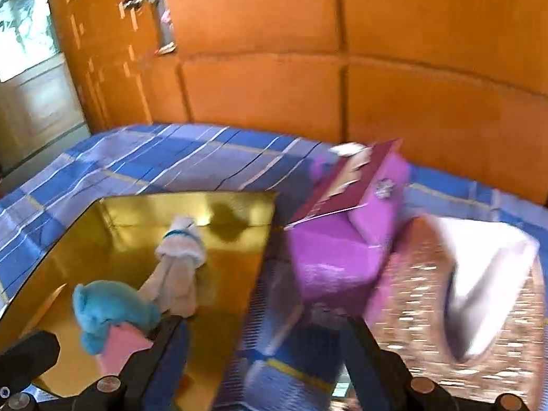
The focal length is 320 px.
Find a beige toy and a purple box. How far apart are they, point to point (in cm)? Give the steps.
Beige toy: pixel (177, 267), depth ≈ 32.3 cm
Purple box: pixel (340, 246), depth ≈ 19.6 cm
Difference in the image plane ≈ 13.9 cm
Depth difference = 32.3 - 19.6 = 12.7 cm
Total distance = √(difference in the image plane² + depth difference²) = √(13.9² + 12.7²) = 18.8 cm
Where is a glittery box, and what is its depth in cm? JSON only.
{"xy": [466, 304], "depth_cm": 15.2}
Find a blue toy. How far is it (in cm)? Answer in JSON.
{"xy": [109, 309], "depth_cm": 25.1}
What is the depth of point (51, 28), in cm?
254.1
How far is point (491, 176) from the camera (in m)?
0.414
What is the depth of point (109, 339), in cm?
23.1
